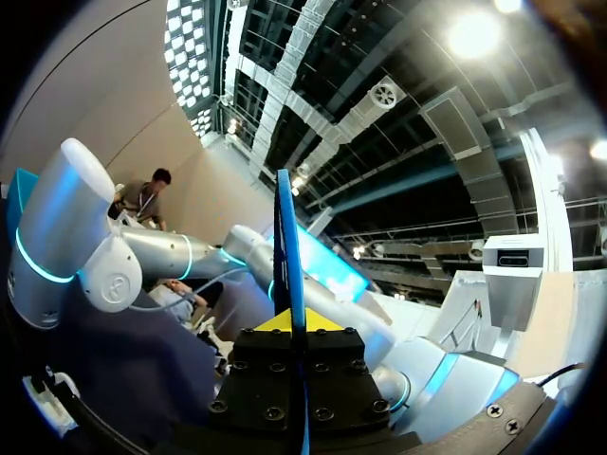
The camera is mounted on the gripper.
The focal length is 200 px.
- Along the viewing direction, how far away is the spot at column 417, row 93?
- 262 centimeters
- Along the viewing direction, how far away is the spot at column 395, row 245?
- 660 centimeters
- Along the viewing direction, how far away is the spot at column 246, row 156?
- 773 centimeters
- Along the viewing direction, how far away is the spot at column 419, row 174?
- 421 centimeters
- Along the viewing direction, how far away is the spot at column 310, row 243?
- 189 centimeters
